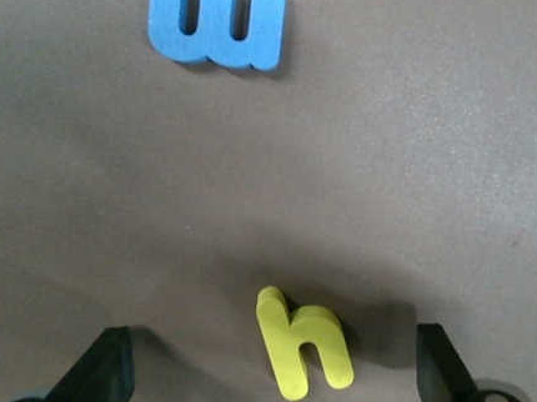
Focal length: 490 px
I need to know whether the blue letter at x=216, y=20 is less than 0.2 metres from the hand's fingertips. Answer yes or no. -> Yes
